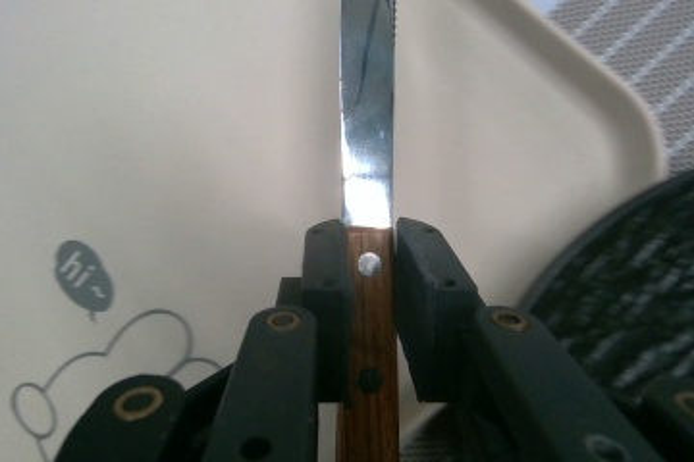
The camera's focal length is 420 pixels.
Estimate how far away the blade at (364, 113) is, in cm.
9.2
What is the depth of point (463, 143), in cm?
14.6
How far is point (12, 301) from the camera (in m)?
0.16
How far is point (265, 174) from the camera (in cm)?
15.4
